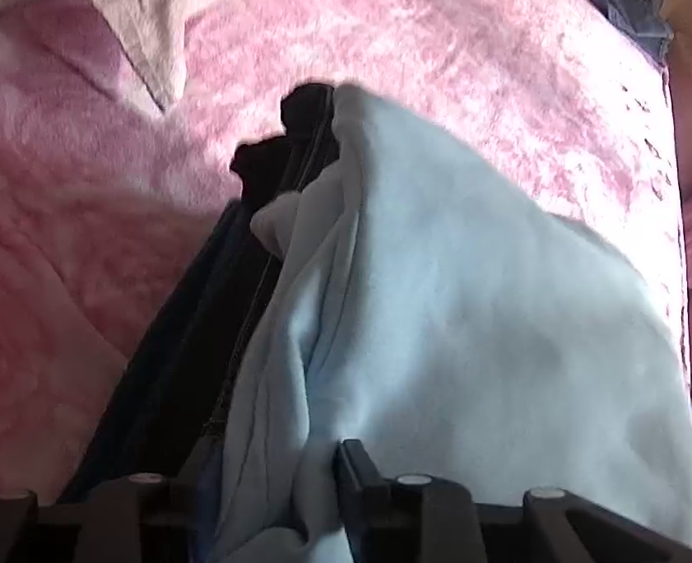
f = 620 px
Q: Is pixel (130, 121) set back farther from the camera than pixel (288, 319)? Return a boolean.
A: True
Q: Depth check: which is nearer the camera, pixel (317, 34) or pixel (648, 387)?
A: pixel (648, 387)
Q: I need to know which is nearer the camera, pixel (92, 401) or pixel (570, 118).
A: pixel (92, 401)
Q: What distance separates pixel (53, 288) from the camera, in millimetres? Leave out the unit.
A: 312
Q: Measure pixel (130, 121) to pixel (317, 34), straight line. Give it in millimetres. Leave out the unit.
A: 259
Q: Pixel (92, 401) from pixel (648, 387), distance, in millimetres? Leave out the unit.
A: 271
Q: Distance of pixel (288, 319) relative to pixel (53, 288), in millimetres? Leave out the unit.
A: 213
